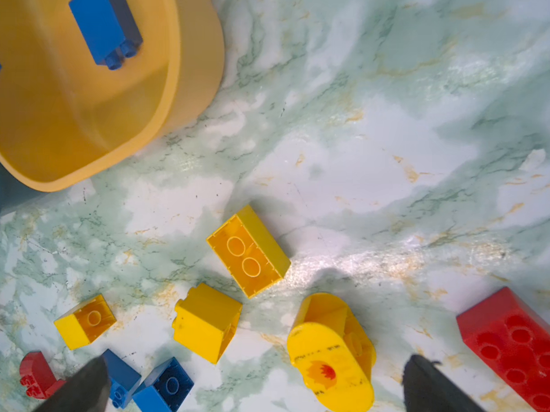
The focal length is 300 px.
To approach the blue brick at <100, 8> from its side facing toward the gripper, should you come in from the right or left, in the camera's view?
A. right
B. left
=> A. right
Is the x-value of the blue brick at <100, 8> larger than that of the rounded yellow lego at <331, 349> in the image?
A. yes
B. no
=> B. no
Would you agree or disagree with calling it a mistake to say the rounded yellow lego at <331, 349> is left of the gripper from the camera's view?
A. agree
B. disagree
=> A. agree
